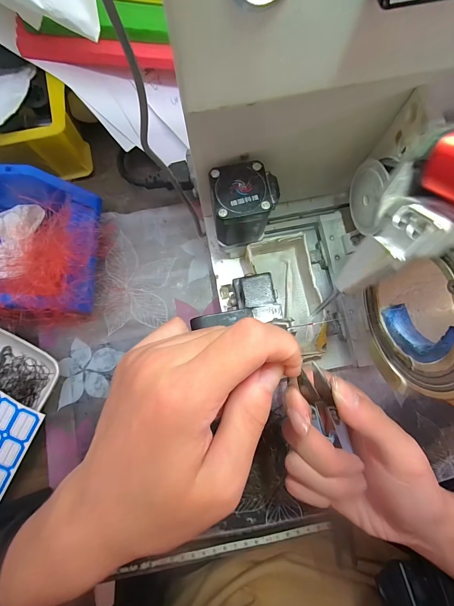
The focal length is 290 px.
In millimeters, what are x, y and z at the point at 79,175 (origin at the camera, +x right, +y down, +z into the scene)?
(-165, -142, 321)

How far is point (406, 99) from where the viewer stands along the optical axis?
0.19 metres

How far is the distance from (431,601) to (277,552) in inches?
7.37

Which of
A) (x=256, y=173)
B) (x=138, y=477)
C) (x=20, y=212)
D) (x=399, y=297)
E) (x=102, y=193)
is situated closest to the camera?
(x=138, y=477)

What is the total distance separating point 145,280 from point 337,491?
0.25 metres

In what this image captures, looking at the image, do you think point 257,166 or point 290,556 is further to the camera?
point 290,556

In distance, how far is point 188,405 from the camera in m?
0.11

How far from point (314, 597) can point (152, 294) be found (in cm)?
39.2

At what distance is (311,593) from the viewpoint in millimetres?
333

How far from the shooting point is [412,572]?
8.73 inches

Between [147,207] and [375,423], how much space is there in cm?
29.7

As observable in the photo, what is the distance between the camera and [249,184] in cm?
20.8

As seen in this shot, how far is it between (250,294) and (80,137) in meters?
0.29

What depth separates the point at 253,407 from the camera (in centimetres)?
12.9

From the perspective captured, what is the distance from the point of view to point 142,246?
1.048ft

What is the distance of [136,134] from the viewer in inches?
11.80

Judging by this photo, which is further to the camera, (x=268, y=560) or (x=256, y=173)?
(x=268, y=560)

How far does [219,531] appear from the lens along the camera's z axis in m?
0.27

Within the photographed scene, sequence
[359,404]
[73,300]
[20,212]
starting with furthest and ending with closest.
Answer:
[20,212]
[73,300]
[359,404]

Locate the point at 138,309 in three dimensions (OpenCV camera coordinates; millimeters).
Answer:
(-94, 7, 305)

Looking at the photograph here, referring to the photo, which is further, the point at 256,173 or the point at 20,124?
the point at 20,124

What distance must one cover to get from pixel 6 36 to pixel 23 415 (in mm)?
344

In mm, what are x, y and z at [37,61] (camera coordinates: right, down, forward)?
(-171, -218, 260)
